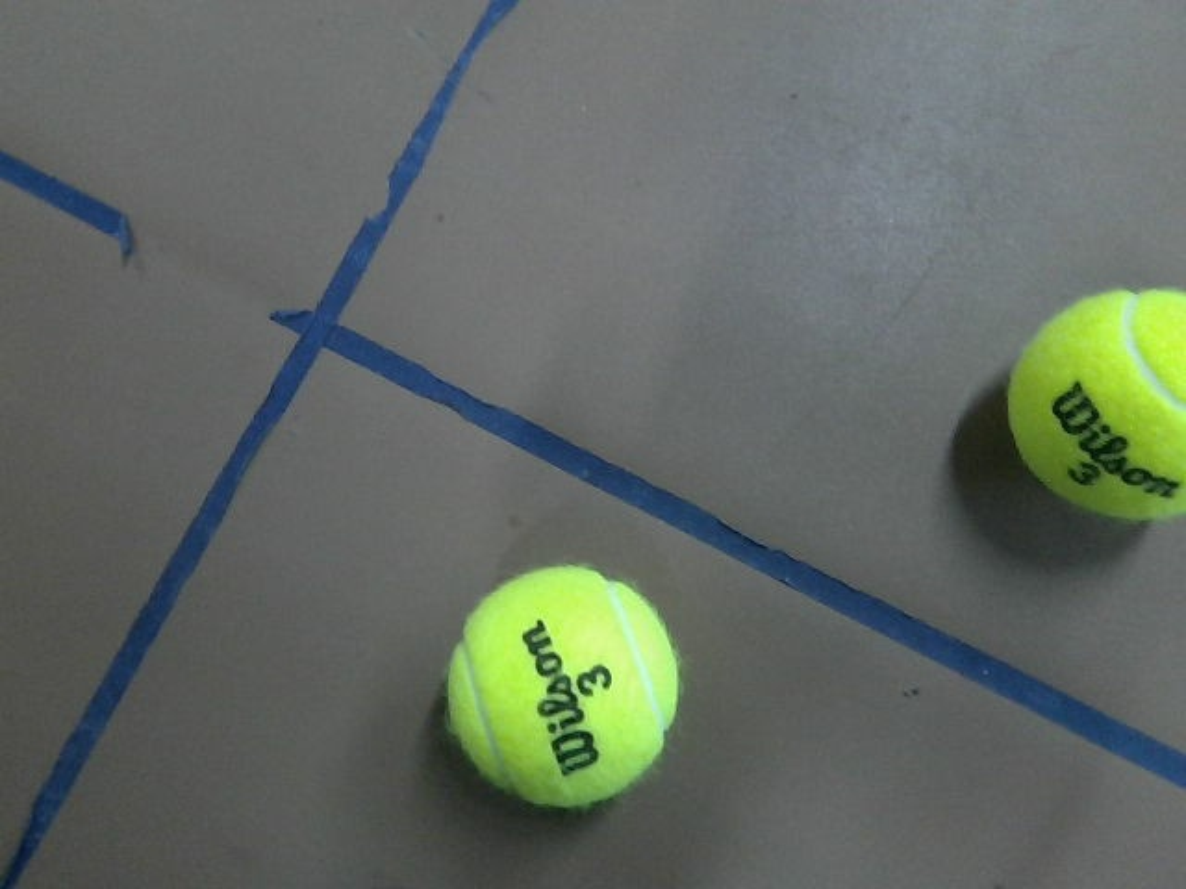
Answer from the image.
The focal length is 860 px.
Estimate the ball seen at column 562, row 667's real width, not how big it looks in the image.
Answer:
6.3 cm.
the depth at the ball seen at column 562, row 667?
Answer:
23.4 cm.
